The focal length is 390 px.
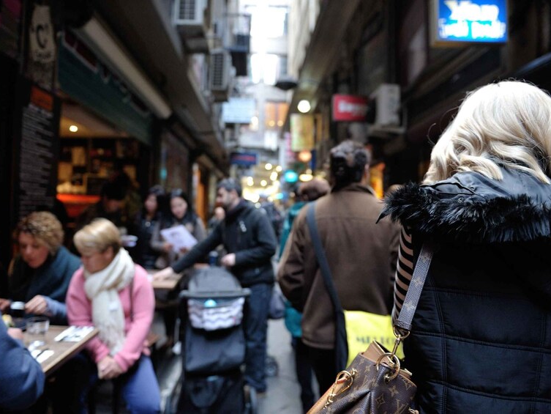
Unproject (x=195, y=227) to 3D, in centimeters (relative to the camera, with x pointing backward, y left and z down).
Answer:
(-577, 120, 31)

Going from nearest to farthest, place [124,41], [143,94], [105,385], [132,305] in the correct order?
[132,305] < [105,385] < [124,41] < [143,94]

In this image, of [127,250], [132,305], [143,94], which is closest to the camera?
[132,305]

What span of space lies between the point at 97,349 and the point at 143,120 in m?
6.98

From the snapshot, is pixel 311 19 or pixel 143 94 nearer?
pixel 143 94

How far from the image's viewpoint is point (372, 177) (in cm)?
1263

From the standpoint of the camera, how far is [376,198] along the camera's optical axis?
104 inches

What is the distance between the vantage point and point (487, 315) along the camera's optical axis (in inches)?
42.7

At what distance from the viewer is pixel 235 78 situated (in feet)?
72.3

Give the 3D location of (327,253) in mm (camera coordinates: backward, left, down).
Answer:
(-2642, -355, 320)

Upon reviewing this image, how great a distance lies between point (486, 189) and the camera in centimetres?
107

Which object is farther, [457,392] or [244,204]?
[244,204]

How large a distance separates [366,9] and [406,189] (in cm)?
1224

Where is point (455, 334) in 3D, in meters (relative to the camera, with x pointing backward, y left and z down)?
(-1.10, -0.51, 0.36)

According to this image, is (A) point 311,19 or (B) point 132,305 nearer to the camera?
(B) point 132,305

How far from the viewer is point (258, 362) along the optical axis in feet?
13.5

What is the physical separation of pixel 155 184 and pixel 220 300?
713 centimetres

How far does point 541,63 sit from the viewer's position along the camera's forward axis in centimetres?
406

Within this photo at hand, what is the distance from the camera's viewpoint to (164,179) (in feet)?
34.7

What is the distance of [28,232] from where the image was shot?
301 centimetres

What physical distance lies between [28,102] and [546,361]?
14.5 feet

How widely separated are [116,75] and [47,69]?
2781mm

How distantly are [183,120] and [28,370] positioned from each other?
37.6ft
